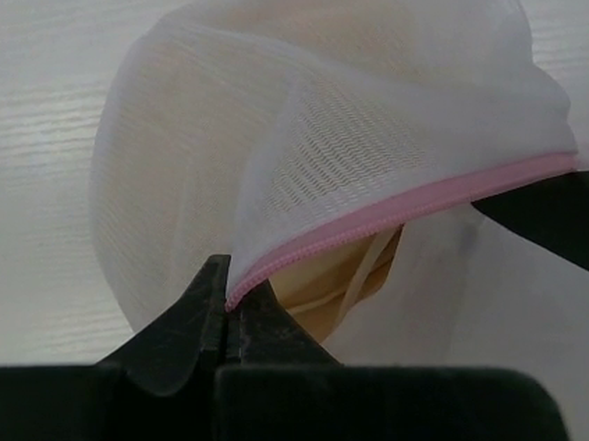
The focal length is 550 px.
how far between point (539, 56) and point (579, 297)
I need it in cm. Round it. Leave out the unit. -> 11
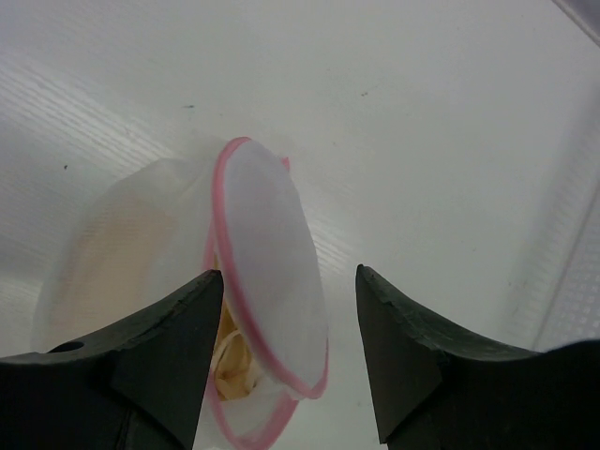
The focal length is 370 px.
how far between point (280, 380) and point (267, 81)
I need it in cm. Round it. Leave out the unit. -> 22
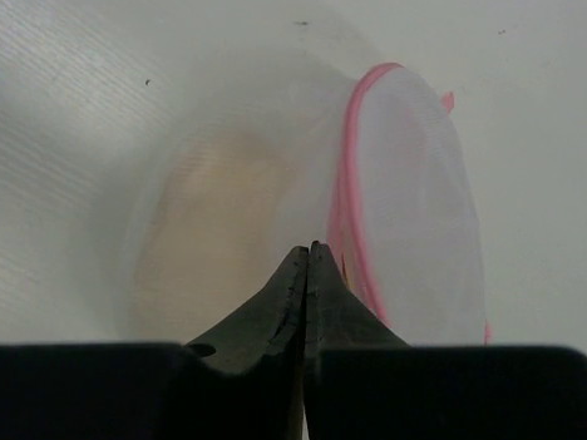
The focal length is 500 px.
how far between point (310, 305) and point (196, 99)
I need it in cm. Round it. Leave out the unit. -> 21
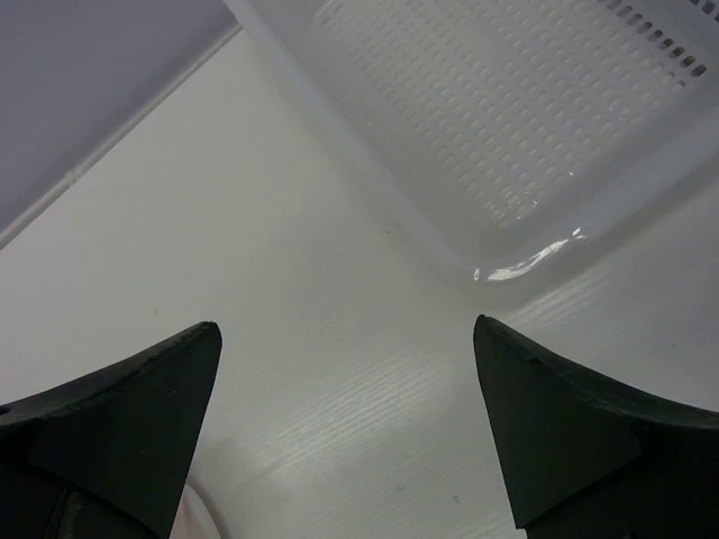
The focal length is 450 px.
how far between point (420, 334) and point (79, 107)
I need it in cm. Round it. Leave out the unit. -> 41
